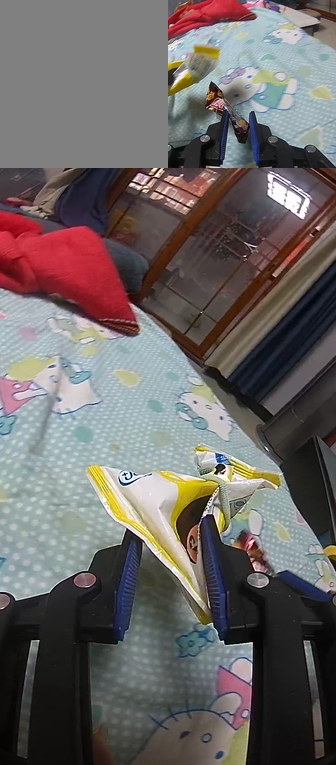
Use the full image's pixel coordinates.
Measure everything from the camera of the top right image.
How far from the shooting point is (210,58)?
0.143 metres

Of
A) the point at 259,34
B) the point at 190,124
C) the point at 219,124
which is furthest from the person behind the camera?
the point at 259,34

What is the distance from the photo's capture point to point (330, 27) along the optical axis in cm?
144.1

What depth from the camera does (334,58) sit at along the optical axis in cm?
20.2

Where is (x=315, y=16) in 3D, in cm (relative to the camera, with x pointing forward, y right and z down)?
(119.1, 76.6, -77.5)

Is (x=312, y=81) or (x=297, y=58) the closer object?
(x=312, y=81)

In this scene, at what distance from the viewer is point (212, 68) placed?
0.498 ft

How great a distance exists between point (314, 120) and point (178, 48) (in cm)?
40.8

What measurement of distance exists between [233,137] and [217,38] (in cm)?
28.3

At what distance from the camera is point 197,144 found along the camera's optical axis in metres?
0.069

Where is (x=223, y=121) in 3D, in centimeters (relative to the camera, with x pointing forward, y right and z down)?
(10.1, -2.4, 3.1)

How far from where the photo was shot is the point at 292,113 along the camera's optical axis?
0.501 ft

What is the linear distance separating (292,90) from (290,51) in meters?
0.098

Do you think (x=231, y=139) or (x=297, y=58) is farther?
(x=297, y=58)

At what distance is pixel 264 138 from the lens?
0.268 ft

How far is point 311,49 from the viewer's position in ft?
0.764

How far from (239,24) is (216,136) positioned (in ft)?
1.214
